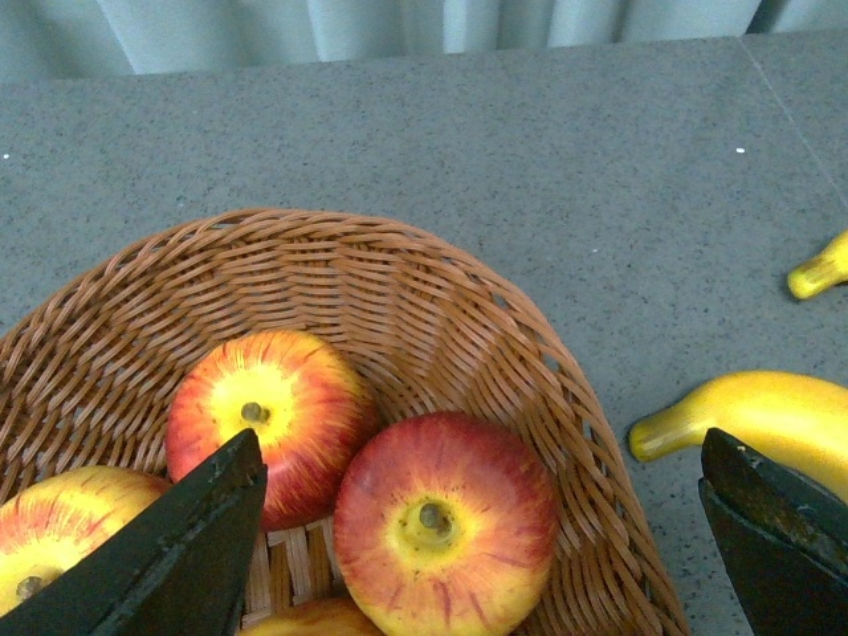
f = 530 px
(1) Would the yellow banana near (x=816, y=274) be left of centre in a horizontally flipped copy of this image?
Solution: Yes
(2) To slide the yellow banana to the horizontal centre of the photo, which way should it move, left or right?
Solution: Left
